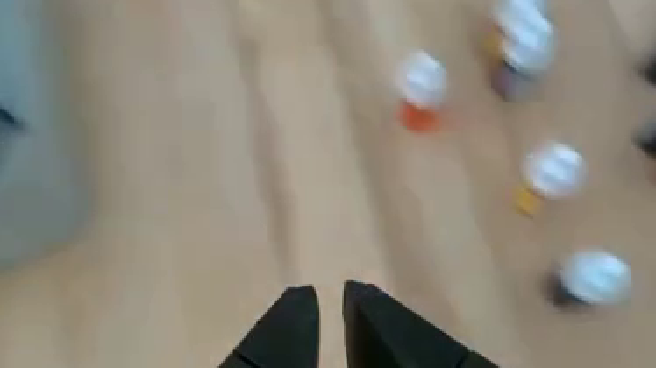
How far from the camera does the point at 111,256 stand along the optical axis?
10.61 inches

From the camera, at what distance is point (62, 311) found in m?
0.26

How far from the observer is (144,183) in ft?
0.92

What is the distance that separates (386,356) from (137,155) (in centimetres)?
23.8

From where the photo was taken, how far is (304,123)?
0.943 feet

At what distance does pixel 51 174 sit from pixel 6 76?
9.3cm

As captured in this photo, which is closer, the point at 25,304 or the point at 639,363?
the point at 639,363

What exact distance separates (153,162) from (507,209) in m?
0.17

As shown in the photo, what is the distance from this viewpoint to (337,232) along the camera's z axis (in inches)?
10.53

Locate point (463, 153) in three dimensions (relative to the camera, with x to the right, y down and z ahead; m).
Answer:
(0.063, -0.014, 0.277)

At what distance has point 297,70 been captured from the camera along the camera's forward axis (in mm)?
298

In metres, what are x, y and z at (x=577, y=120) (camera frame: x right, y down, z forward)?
(0.116, -0.030, 0.280)

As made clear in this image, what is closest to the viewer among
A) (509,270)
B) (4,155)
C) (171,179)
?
(4,155)

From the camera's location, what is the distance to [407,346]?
0.08 m

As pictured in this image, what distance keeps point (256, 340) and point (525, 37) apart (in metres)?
0.21

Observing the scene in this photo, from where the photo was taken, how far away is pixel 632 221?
261 millimetres

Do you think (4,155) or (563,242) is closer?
(4,155)

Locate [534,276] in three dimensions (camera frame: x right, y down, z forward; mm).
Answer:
(89, 40, 256)

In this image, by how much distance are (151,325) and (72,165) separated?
0.318ft

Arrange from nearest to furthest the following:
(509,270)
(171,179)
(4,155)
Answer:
(4,155) < (509,270) < (171,179)

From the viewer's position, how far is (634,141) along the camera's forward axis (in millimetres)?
274

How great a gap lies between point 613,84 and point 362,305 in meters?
0.24

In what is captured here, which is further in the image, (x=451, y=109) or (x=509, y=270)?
(x=451, y=109)
